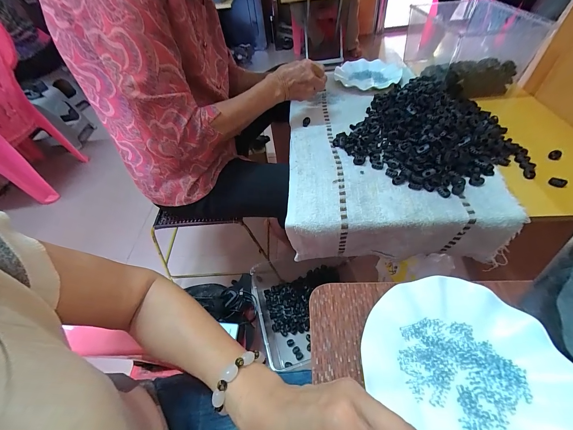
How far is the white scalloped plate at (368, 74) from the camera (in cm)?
75.5
